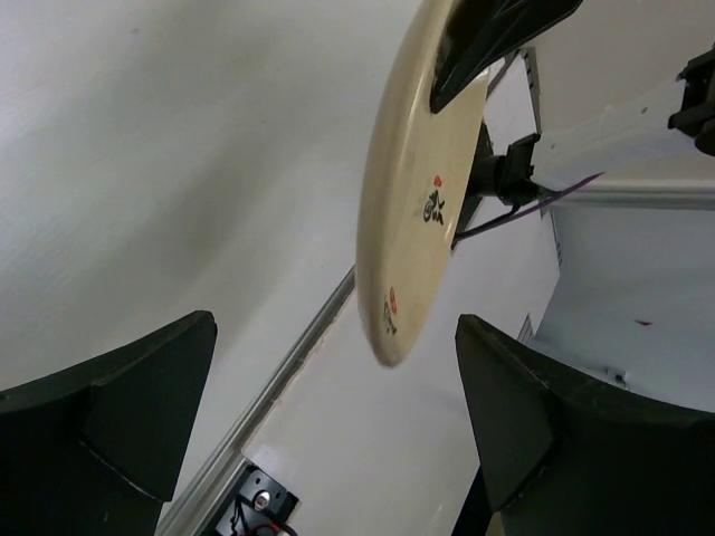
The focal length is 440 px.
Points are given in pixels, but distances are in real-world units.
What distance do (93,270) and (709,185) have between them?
0.942 metres

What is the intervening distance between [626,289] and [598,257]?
12.4 cm

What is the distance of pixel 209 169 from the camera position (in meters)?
0.365

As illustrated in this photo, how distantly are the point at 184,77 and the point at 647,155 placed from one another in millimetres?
442

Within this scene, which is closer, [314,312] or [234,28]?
[234,28]

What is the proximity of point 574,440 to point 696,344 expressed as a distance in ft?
4.422

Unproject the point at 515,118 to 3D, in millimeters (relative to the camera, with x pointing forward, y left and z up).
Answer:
(815, -311, 287)

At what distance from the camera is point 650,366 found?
1.281 metres

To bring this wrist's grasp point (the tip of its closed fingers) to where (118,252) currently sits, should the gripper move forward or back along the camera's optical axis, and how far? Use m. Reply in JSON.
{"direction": "forward", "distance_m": 0.170}

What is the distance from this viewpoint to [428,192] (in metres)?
0.212

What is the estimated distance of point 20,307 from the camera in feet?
0.912

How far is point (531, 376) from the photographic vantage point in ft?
0.291

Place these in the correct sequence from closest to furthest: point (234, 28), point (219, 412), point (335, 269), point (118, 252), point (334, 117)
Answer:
point (118, 252)
point (234, 28)
point (219, 412)
point (334, 117)
point (335, 269)

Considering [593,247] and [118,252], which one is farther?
[593,247]

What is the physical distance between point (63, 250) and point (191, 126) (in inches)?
5.29

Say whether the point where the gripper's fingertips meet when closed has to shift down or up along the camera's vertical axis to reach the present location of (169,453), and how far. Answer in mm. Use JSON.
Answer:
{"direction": "down", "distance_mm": 31}

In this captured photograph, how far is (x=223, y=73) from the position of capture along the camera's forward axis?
36.4 cm

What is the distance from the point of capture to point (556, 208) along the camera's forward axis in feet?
3.417

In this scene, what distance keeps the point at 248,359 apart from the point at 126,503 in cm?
33.4

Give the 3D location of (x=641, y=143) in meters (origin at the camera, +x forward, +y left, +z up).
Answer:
(0.427, -0.288, 0.127)

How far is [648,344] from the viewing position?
121.3 cm

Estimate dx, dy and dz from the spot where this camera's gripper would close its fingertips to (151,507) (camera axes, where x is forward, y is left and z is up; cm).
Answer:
(-4.5, 4.2, -4.0)

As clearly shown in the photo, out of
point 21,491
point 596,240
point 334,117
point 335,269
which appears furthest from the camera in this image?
point 596,240

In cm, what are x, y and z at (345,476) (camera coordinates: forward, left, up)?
(55.5, 0.4, -25.9)

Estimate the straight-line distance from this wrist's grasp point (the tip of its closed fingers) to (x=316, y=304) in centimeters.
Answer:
33.5

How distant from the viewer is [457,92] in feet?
0.592

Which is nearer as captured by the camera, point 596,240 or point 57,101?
point 57,101
